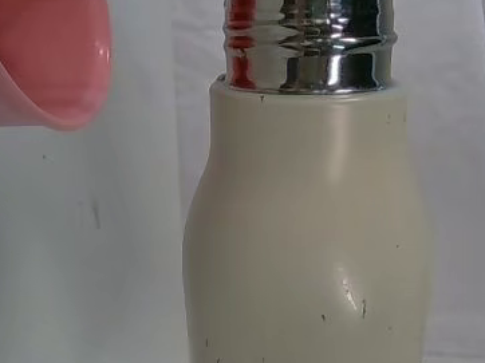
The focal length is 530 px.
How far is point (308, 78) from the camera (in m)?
0.111
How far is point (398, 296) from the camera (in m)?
0.124
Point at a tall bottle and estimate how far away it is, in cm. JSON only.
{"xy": [307, 248], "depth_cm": 11.5}
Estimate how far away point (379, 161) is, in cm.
11.8
